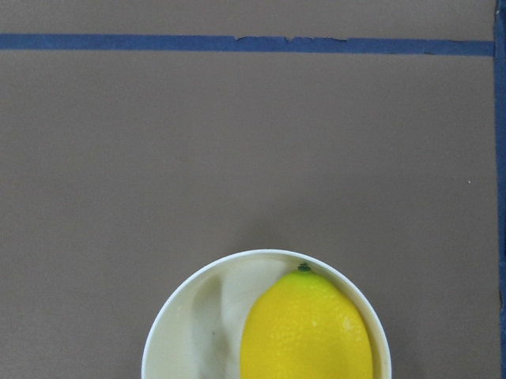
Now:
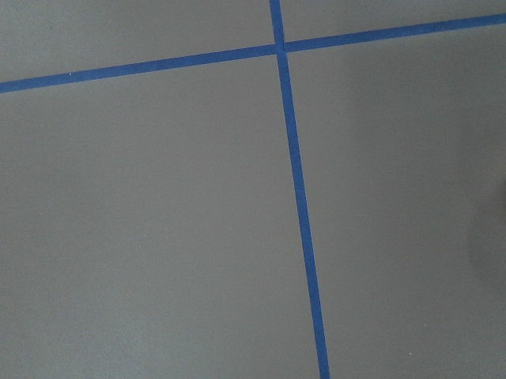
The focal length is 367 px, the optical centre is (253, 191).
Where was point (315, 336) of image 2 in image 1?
out of view
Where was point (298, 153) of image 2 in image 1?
out of view
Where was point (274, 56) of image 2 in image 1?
out of view
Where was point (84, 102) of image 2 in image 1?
out of view
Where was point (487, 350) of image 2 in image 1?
out of view
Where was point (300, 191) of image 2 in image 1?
out of view
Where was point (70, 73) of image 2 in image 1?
out of view
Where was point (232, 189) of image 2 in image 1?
out of view
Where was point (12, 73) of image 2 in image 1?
out of view
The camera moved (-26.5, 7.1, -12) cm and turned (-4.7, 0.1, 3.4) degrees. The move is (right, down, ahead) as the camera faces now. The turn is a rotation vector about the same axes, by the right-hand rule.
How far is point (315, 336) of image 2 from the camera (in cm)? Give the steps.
In image 1: out of view, so can't triangulate
Estimated depth ~ 36.9 cm
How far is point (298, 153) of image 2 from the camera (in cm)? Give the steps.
In image 1: out of view, so can't triangulate
Estimated depth ~ 36.0 cm
